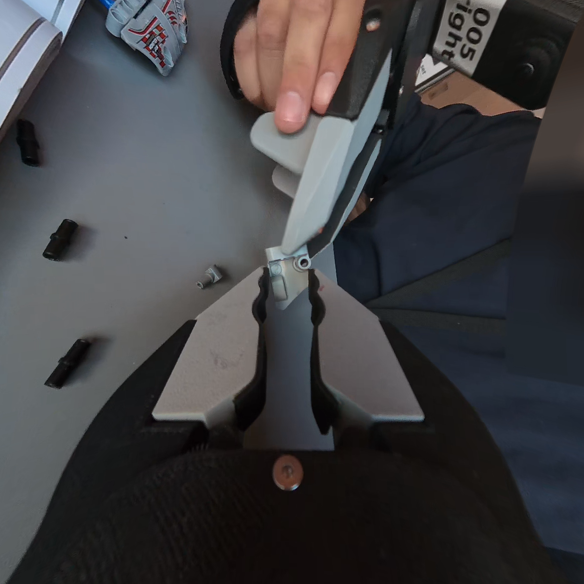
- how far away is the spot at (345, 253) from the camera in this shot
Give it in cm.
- about 32.0 centimeters
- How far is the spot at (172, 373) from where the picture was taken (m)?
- about 0.073 meters
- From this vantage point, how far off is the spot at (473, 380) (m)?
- about 0.213 meters
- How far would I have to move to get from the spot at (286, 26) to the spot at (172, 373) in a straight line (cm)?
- about 18.0 centimeters
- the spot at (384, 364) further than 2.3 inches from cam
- yes
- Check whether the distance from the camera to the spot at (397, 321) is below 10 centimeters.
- no
